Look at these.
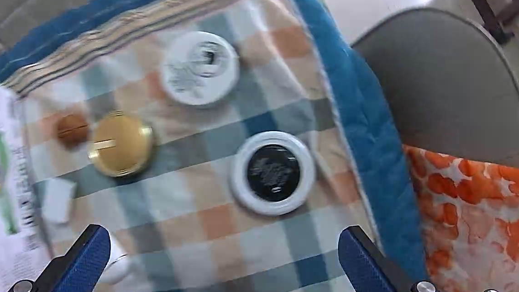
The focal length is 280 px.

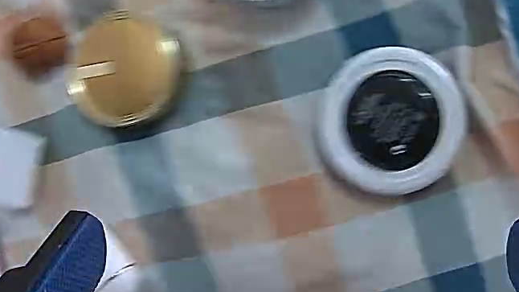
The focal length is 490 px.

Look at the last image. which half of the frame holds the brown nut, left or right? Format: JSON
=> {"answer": "left"}
